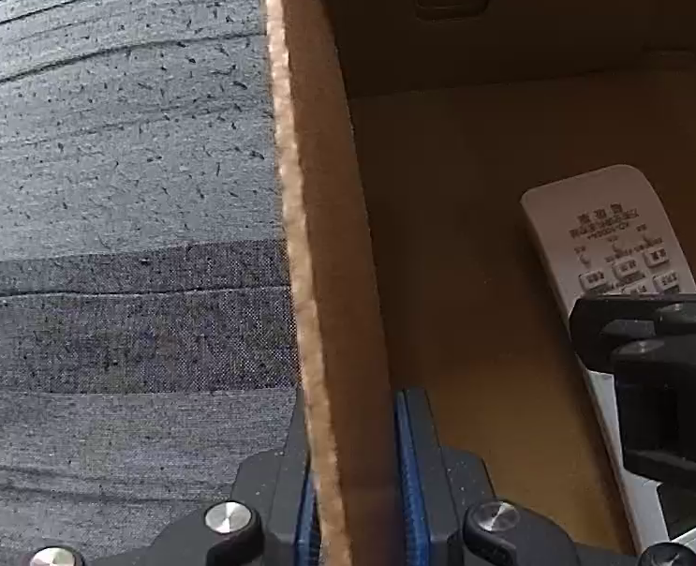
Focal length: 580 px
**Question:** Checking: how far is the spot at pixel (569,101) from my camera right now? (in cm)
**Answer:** I'd say 20.8 centimeters.

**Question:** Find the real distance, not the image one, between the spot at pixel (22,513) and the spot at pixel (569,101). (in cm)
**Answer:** That's roughly 25.5 centimeters.

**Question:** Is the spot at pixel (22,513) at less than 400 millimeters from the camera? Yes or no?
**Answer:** yes

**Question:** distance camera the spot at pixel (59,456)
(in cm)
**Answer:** Around 17.3 centimeters.

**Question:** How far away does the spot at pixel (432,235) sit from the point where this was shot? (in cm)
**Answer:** Close to 19.3 centimeters.

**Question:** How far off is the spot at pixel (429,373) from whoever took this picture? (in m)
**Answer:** 0.176 meters or so.

